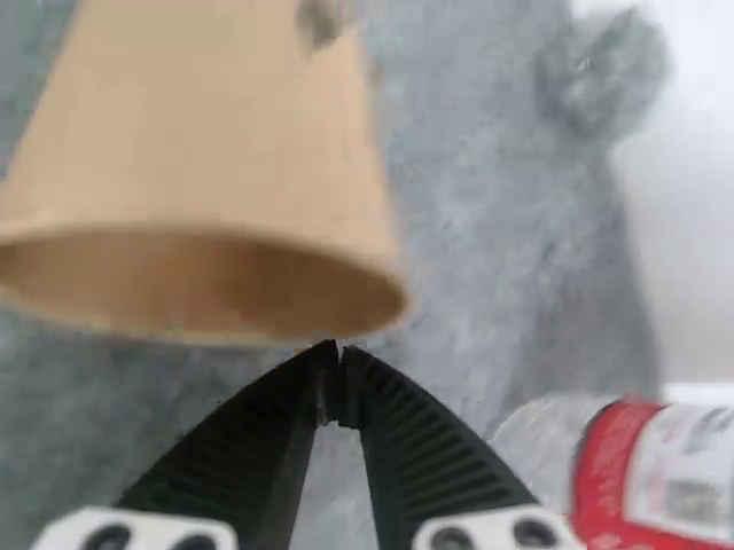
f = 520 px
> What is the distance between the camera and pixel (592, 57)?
roughly 226 mm
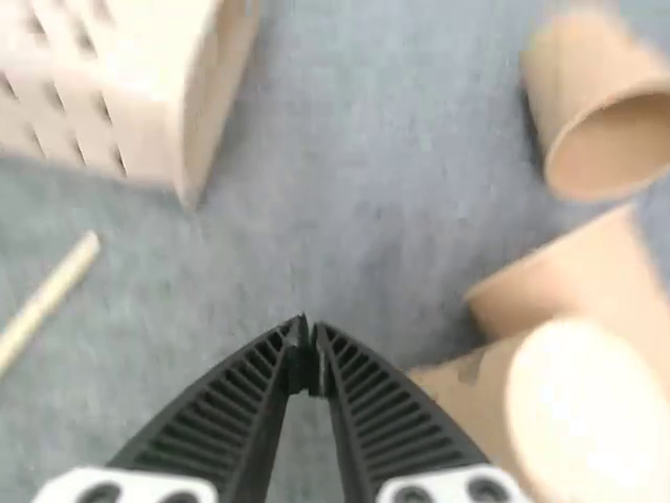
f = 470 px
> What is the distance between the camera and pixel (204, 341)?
roughly 185 mm
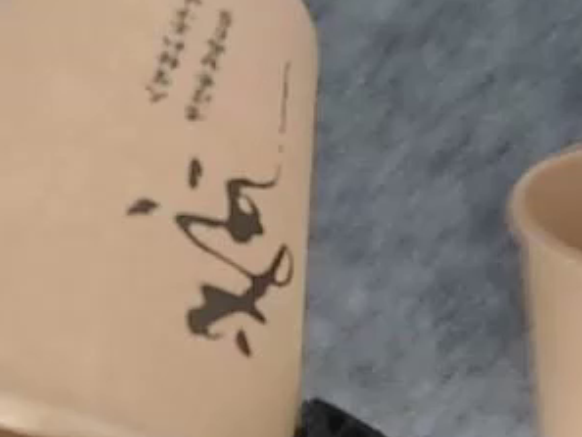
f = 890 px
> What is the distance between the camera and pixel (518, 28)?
roughly 197 mm
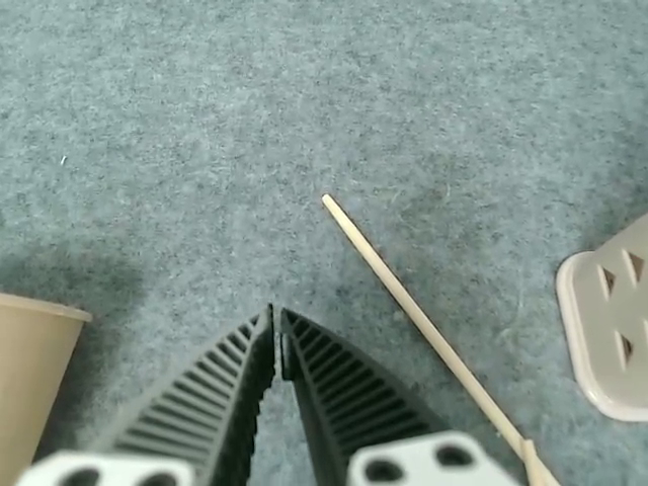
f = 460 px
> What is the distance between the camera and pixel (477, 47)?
roughly 225 mm
